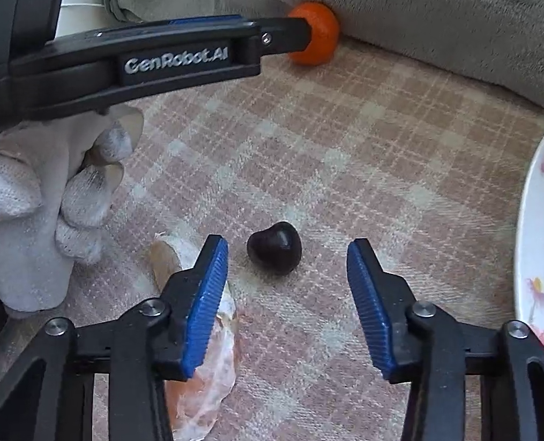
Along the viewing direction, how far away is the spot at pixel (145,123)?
About 22.7 cm.
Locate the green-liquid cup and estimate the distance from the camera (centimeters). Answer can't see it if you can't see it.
can't see it
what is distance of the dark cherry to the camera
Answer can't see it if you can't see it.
About 14.4 cm.
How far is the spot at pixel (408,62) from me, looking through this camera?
About 17.9 cm.
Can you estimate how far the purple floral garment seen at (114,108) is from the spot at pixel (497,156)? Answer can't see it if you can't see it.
can't see it
